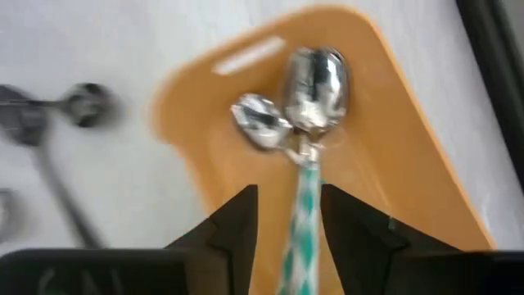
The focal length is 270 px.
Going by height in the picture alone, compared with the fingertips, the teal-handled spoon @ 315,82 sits higher.
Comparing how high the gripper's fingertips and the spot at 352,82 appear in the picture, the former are lower.
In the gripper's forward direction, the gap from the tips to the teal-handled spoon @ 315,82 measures 86 mm.
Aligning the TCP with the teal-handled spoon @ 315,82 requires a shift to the right.
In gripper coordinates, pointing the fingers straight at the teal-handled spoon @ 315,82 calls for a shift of 24 mm right and 35 mm up.
